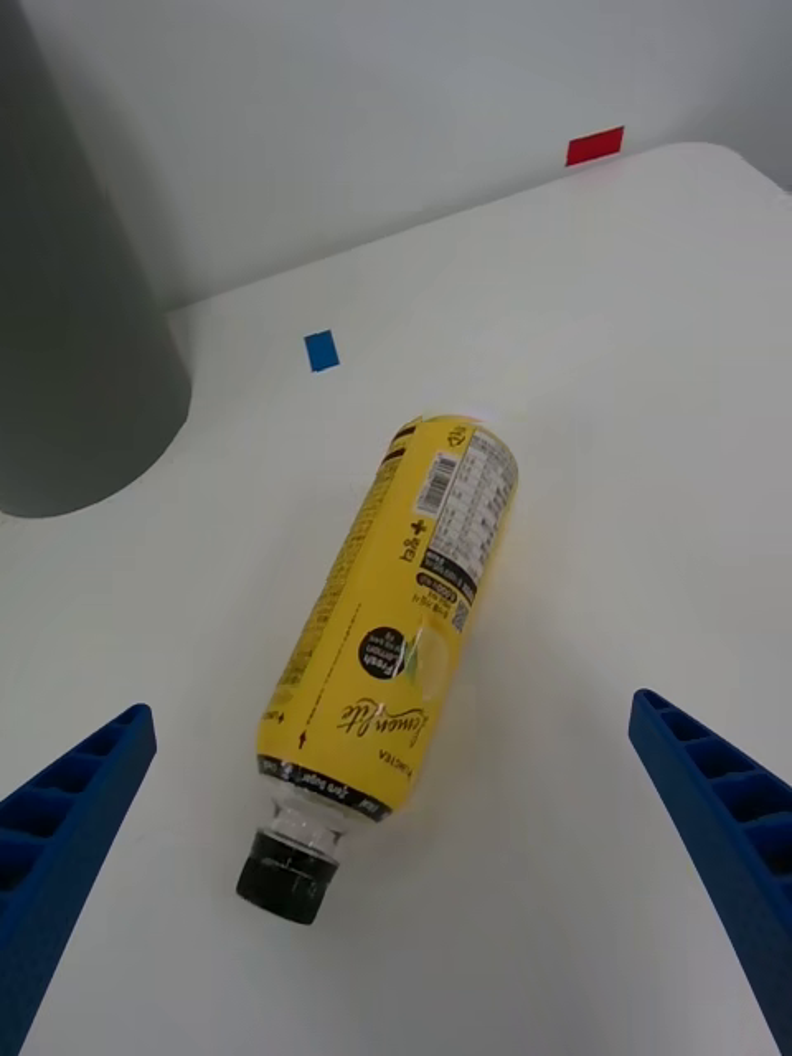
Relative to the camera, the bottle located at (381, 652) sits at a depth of 23.7cm.
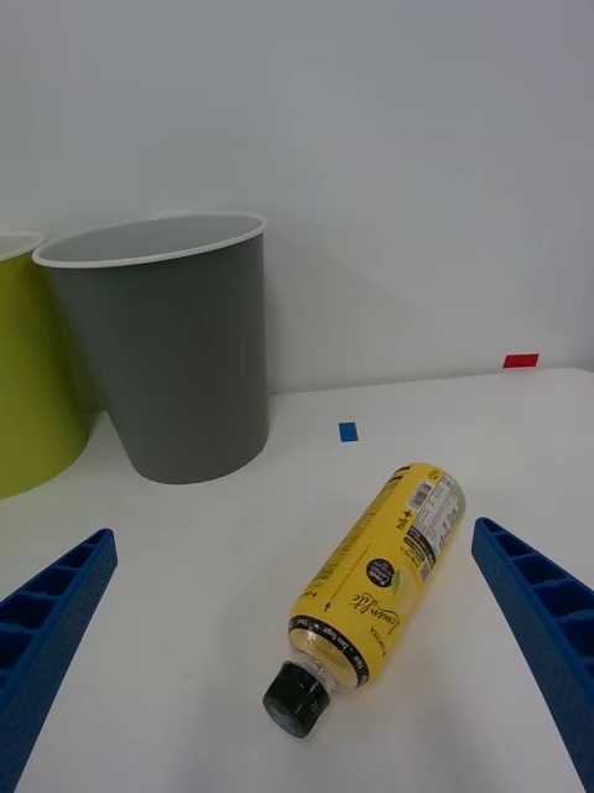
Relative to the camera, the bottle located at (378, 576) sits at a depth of 29.8cm.
